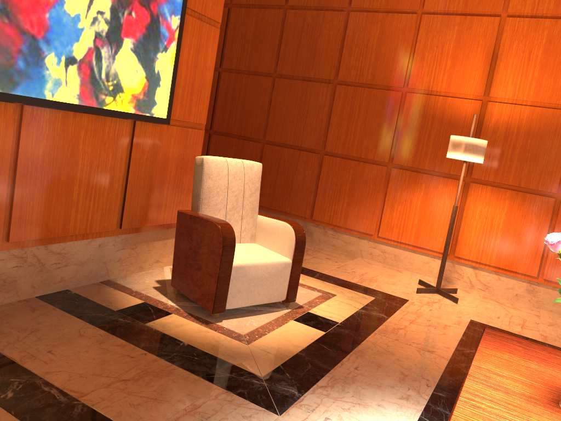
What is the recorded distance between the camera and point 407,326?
3.48m

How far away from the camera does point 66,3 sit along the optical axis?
258cm

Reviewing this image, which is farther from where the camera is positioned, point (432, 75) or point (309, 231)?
point (309, 231)

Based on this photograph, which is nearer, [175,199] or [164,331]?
[164,331]

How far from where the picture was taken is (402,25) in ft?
16.7

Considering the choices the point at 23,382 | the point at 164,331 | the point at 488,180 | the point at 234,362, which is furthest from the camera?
the point at 488,180

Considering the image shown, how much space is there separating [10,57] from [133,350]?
157 centimetres

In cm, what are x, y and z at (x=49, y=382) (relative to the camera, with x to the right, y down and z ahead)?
(-98, 81, 206)

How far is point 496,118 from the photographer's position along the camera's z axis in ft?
15.3

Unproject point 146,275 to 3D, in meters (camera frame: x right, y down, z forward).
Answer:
(-1.00, 0.63, 3.61)

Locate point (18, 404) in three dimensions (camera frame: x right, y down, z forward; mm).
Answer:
(-1018, 829, 1889)

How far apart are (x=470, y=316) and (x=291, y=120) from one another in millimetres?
2929

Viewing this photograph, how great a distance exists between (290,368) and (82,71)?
200 centimetres

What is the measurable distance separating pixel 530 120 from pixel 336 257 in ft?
7.58

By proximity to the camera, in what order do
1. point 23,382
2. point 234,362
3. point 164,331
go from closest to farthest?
point 23,382 < point 234,362 < point 164,331

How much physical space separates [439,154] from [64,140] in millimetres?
3568

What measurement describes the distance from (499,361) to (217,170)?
7.12 feet

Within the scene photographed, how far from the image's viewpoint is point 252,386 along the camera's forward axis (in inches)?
91.0

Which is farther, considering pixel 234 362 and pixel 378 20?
pixel 378 20

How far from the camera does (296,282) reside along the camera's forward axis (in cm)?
345

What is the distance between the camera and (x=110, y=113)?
9.76ft

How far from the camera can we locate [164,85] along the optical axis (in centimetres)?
333

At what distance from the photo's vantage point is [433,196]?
497 centimetres
